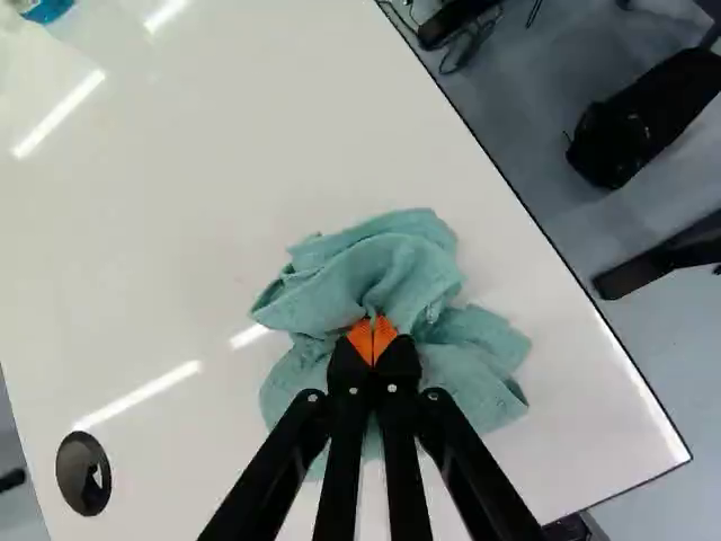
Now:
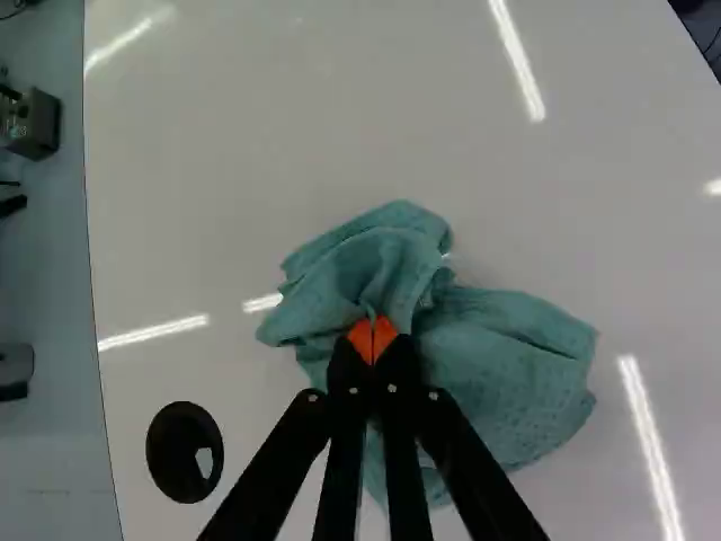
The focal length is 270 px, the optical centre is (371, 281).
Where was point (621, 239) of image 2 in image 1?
[355, 213]
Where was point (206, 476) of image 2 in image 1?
[101, 488]
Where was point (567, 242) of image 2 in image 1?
[318, 226]
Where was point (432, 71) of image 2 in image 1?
[205, 110]
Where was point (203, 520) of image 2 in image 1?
[102, 525]
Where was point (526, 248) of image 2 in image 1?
[290, 238]
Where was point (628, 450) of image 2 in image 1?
hidden
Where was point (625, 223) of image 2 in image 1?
[357, 199]
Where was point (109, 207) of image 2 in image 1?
out of view
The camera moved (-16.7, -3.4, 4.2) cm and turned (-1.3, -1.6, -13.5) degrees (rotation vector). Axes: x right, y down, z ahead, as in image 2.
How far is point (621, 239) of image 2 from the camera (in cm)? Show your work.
Same point in image 1: (355, 213)
Lens distortion: small
With the camera's turn undone = (355, 213) rotated by (1.3, 1.6, 13.5) degrees = (380, 206)
Parallax in x = 380 - 621 = -241 px
Pixels from centre = 380 - 371 = 9 px
Depth = (focal length × move right - pixels from centre × move ahead) / parallax = (270 × (-16.7) - 9 × 4.2) / (-241) = (-4509 - 37.8) / (-241) = -4546.8 / (-241) = 18.9 cm
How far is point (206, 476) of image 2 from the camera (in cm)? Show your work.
Same point in image 1: (101, 488)
Lens distortion: too large to triangulate
Depth by eye ≈ 22.9 cm
